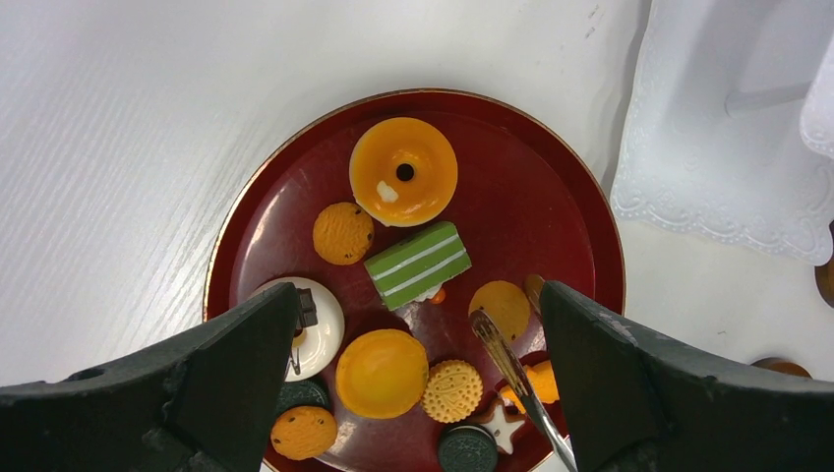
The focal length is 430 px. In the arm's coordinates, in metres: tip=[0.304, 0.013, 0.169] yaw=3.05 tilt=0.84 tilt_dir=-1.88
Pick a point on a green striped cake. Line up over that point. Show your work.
Green striped cake: pixel (409, 269)
Going straight down, the gripper lands at: (369, 249)
Gap right in the picture ~ 0.024 m
Gap up in the picture ~ -0.012 m
Picture right, in the arm's axes = (cos(yaw), sin(yaw)) = (cos(3.05), sin(3.05)) = (-0.996, 0.091)
Picture up, in the arm's axes = (-sin(yaw), cos(yaw)) = (-0.091, -0.996)
Move = gap right * picture right + gap up * picture up = 0.024 * (-0.996, 0.091) + (-0.012) * (-0.091, -0.996) = (-0.023, 0.014) m
Target = tip + move = (0.304, 0.013) + (-0.023, 0.014) = (0.281, 0.027) m
Distance to move = sqrt((-0.023)**2 + 0.014**2) = 0.027 m
Lined up before moving (within 0.02 m)? 0.027 >= 0.02, so no
